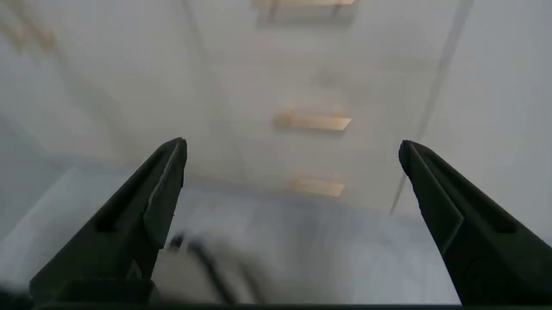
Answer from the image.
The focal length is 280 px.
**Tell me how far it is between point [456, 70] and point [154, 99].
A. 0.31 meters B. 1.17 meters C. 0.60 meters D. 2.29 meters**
C.

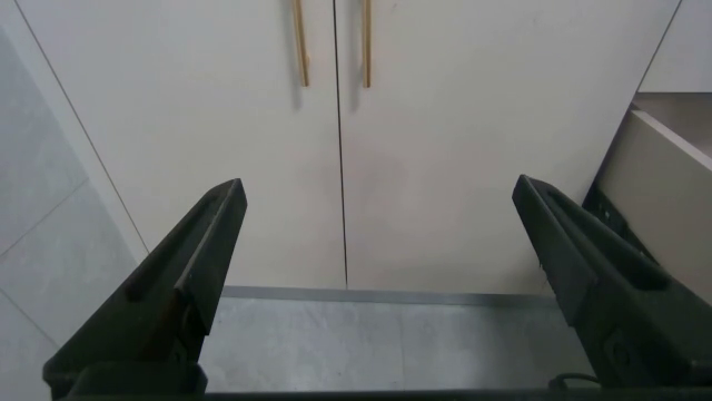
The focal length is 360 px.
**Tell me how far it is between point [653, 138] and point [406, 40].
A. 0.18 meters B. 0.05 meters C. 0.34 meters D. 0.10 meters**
C.

